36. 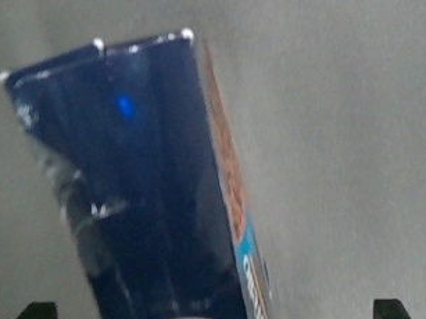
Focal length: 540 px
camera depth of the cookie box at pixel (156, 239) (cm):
15.3
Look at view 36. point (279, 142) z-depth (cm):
24.9
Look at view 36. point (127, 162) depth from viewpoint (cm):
14.8
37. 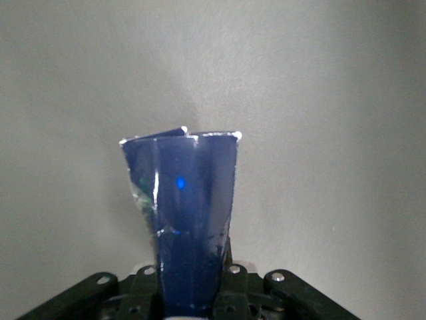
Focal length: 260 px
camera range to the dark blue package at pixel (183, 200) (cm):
10.1
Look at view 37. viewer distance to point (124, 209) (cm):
19.9
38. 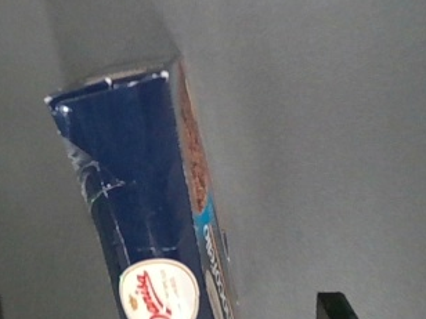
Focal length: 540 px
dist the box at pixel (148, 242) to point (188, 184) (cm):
2.2
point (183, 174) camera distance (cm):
15.8
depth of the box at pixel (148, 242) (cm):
15.5
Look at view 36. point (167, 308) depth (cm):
15.8
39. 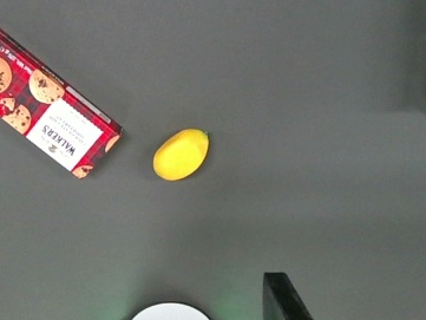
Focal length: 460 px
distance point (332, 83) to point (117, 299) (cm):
44.6
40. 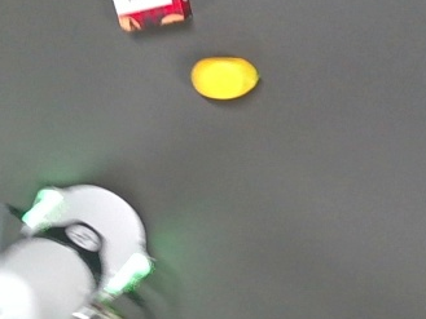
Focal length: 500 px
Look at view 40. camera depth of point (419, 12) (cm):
52.2
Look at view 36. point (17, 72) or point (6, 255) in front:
point (17, 72)
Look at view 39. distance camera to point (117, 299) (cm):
70.6
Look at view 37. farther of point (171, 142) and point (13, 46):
point (13, 46)
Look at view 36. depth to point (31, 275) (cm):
27.0
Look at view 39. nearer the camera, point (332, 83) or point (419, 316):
point (332, 83)
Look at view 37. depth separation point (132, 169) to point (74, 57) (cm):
8.3
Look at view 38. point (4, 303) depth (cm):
26.6
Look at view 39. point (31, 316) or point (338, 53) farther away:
point (31, 316)
